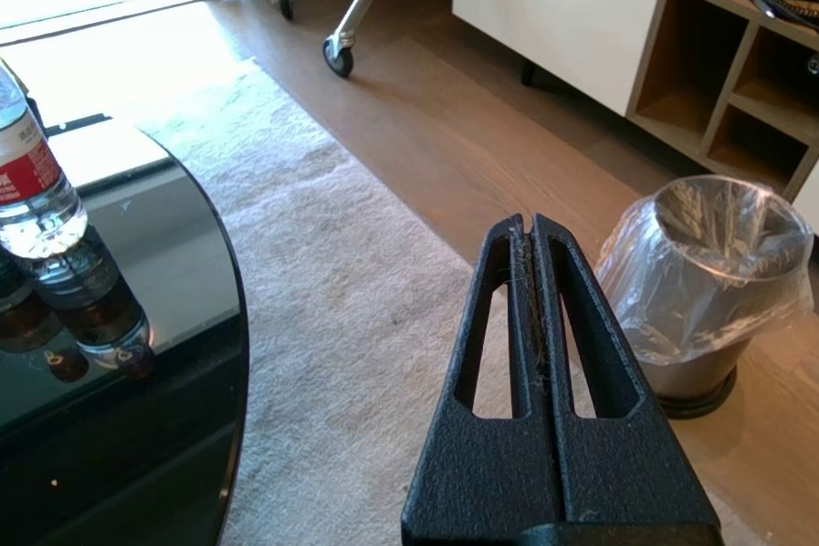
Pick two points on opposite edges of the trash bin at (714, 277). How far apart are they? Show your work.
True span ≈ 21.8 cm
Endpoints: (664, 187), (749, 340)
Span in the image = √((749 − 664)² + (340 − 187)²) = 175 px
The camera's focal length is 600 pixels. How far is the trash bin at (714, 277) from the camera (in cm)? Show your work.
Depth = focal length × true span / span in the image = 600 × 21.8 / 175 = 74.7 cm
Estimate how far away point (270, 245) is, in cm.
109.8
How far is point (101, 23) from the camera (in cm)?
164.2
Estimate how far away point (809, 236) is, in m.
0.732
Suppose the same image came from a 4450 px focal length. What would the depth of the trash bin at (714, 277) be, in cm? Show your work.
Depth = focal length × true span / span in the image = 4450 × 21.8 / 175 = 554.3 cm
